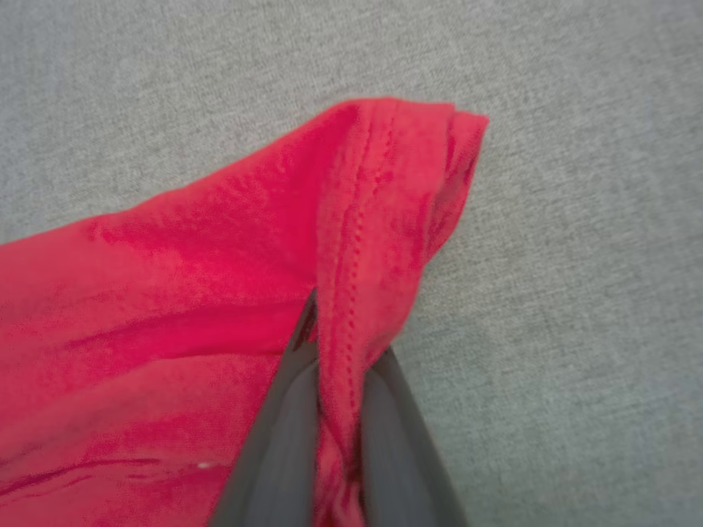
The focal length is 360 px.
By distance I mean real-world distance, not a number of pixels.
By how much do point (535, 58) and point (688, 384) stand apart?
105mm

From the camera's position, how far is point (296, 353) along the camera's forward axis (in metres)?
0.08

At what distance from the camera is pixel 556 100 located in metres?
0.11

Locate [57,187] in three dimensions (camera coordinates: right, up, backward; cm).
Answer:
(-11.0, 2.9, -12.4)

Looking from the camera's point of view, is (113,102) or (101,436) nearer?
(101,436)

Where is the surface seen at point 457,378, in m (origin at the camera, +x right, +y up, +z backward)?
(0.031, -0.034, -0.108)

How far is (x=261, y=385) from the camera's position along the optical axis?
0.318ft

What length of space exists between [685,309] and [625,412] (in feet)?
0.11

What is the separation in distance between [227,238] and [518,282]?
85 millimetres

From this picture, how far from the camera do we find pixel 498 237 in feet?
0.36

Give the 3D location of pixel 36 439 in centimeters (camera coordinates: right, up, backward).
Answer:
(-9.5, -5.4, -9.9)

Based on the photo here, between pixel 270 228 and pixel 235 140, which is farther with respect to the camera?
pixel 235 140

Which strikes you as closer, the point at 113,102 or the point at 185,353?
the point at 185,353

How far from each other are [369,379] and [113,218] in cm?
9.3

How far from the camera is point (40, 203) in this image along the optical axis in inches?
4.87

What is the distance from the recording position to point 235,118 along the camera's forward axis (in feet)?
0.40

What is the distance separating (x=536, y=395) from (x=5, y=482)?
0.17m

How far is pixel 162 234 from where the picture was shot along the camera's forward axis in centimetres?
10.4

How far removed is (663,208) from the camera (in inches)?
4.24

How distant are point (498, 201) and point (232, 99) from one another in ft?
0.31

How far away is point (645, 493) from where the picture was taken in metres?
0.10
